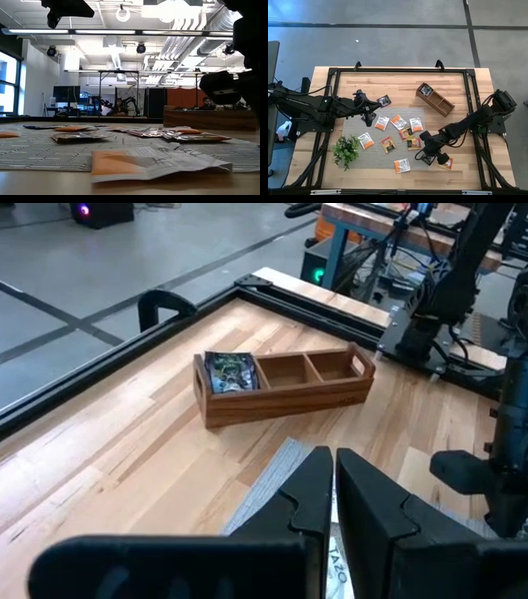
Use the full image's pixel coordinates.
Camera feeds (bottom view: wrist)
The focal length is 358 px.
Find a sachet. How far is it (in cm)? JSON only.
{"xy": [228, 374], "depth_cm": 46.2}
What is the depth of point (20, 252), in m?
2.568
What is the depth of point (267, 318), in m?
0.696
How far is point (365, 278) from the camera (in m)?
2.461
